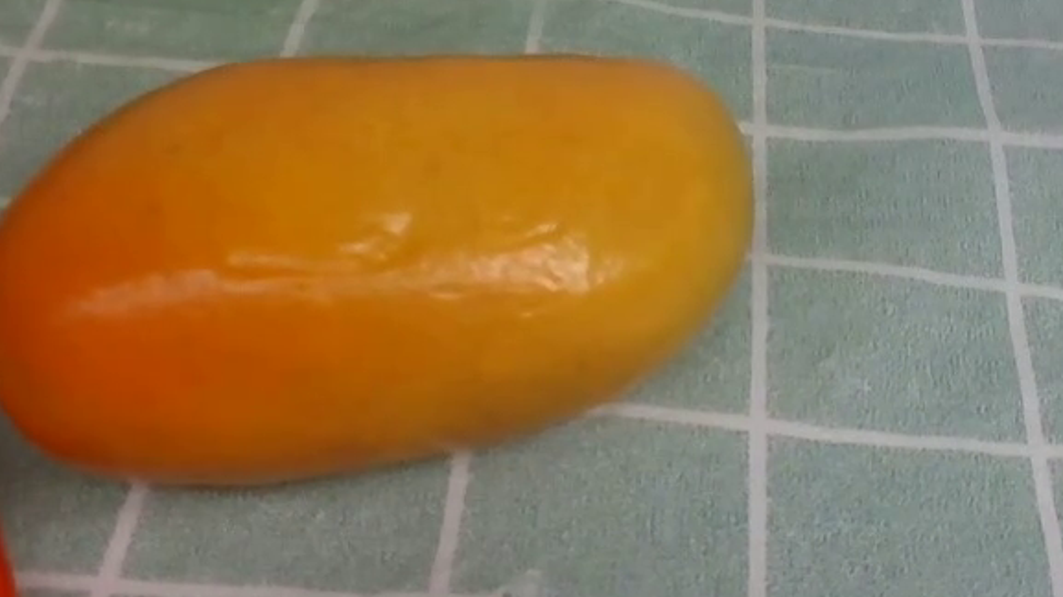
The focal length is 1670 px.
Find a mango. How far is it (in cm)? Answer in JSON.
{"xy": [352, 260], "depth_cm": 23.4}
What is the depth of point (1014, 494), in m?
0.275
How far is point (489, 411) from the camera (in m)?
0.250
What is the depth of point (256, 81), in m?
0.253
